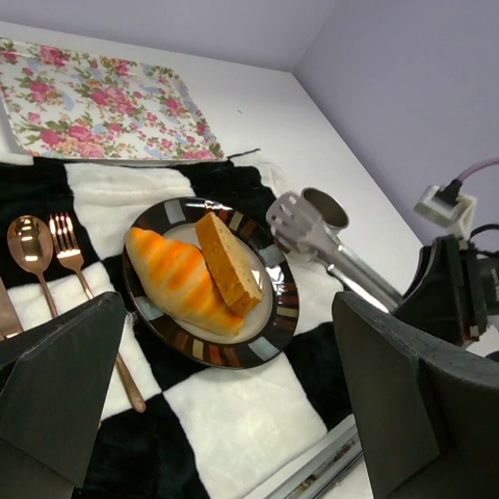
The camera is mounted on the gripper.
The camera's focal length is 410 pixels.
Prompt: Is the plate seen at column 74, row 104 to the right of the croissant or to the left of it, in the image?
[1] left
[2] right
Response: 1

Prompt: Is the plate seen at column 74, row 104 found to the left or right of the brown-crusted bread slice in this wrist-cam image?
[1] right
[2] left
Response: 2

Prompt: From this view, does the croissant appear narrower than 80 mm?
[1] Yes
[2] No
Response: 1

Prompt: Relative to the photo, should the brown-crusted bread slice be pushed down or up so it arrives at the plate seen at column 74, row 104?
[1] down
[2] up
Response: 2

Prompt: Image-space vertical direction of the plate seen at column 74, row 104 relative to the croissant: up or down?
[1] down
[2] up
Response: 2

